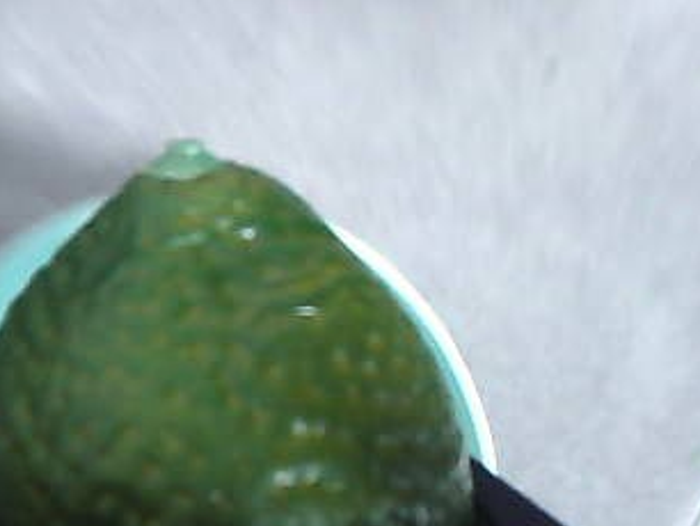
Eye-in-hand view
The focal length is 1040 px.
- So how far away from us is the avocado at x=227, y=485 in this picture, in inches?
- Maybe 3.7 in.
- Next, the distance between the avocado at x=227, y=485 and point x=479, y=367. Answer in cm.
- Straight line: 19.8 cm.
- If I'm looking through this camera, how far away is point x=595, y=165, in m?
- Depth: 0.318 m.
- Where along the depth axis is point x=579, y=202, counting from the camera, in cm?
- 31.2 cm from the camera.
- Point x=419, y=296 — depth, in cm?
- I'd estimate 28.5 cm.
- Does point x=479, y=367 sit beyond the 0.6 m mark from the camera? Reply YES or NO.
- NO
